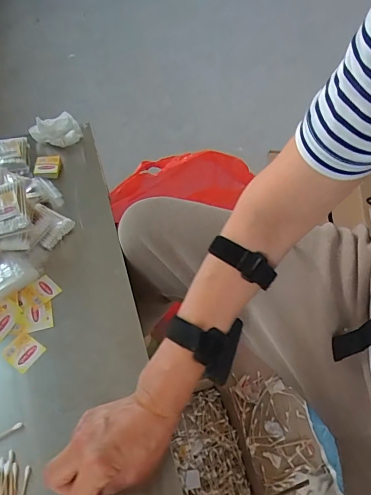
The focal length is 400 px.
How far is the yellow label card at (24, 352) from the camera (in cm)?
49.0
